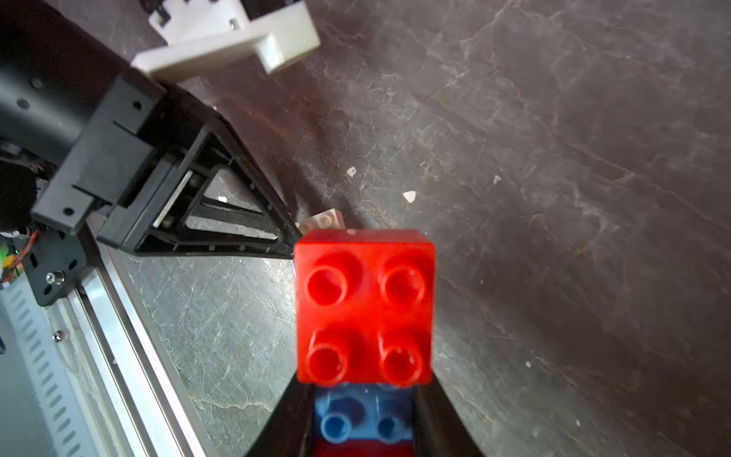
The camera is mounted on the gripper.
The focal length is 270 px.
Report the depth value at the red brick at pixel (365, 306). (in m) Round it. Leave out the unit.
0.06

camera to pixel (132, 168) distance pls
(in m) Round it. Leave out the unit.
0.10

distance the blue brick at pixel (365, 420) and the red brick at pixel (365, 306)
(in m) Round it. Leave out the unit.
0.03

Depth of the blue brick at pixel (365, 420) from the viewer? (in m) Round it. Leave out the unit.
0.07

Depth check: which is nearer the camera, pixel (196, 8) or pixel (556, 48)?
pixel (196, 8)

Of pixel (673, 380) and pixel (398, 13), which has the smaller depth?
pixel (673, 380)

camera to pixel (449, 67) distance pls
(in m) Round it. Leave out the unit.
0.20

